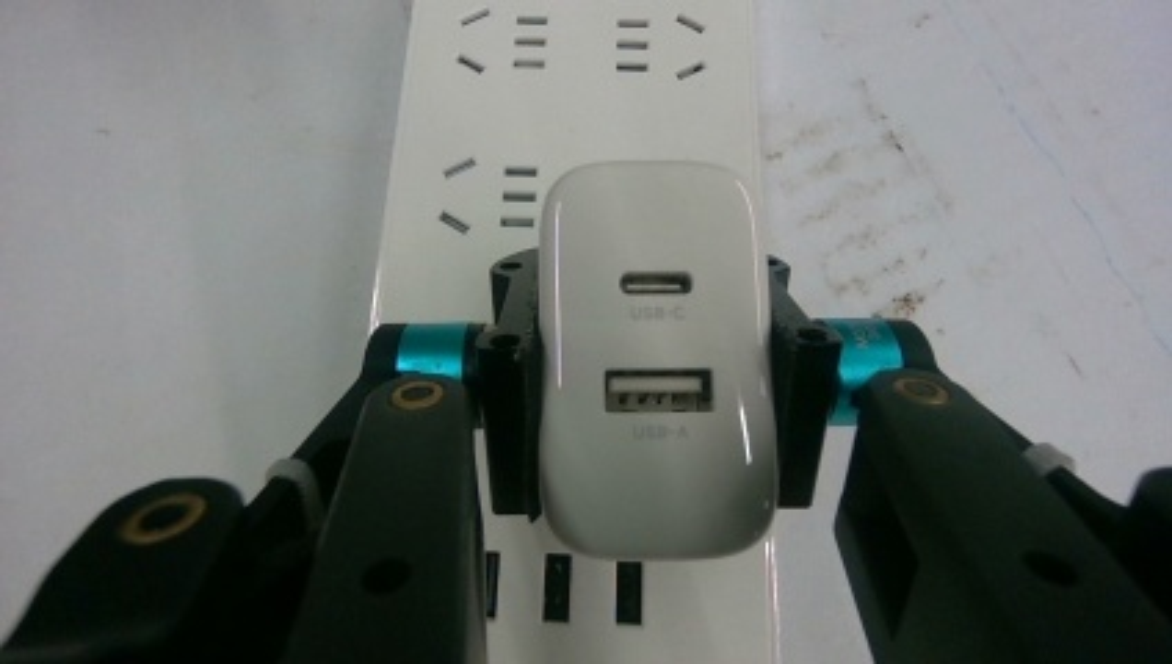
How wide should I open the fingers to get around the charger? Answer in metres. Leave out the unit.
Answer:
0.032
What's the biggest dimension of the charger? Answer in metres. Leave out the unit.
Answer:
0.059
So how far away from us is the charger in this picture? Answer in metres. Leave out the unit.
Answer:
0.085
